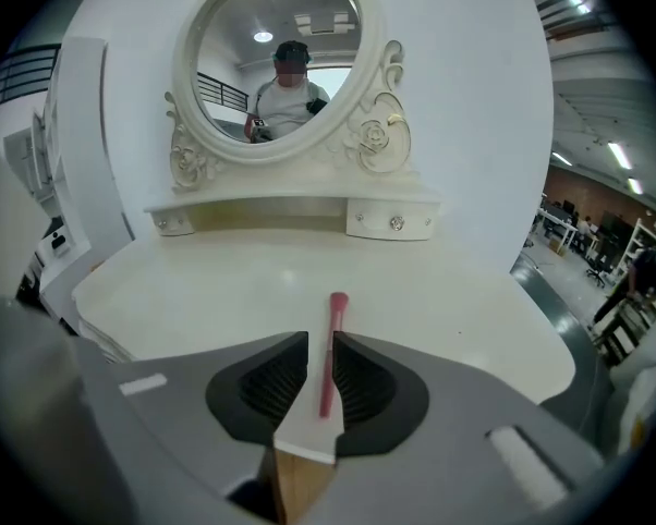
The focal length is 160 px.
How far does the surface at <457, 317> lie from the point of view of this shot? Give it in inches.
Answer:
6.4 in
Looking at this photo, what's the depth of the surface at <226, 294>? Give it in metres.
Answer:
0.200 m
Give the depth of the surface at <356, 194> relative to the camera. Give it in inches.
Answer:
10.4 in
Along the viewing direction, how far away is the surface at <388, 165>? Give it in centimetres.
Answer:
32.5 cm
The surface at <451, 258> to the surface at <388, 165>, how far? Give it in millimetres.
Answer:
239 mm
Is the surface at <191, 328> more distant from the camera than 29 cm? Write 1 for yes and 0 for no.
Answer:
0
